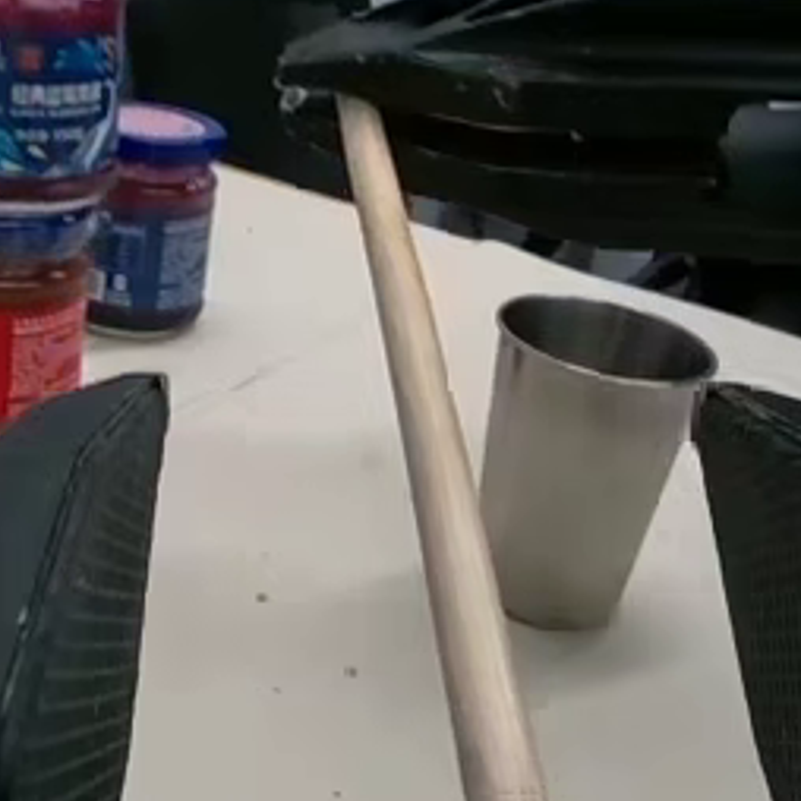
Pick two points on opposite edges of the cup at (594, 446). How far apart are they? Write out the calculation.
Actual size ≈ 9.7 cm
Opposite edges: (577, 629), (609, 303)
Apparent size = √((609 − 577)² + (629 − 303)²) = 328 px
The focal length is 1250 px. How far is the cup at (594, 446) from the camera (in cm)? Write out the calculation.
Depth = focal length × actual size ÷ apparent size = 1250 × 9.7 ÷ 328 = 37.0 cm
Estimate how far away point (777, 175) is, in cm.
14.1
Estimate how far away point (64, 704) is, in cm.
6.9
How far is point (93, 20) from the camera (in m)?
0.354
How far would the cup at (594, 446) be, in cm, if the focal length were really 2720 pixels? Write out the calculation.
Depth = focal length × actual size ÷ apparent size = 2720 × 9.7 ÷ 328 = 80.4 cm
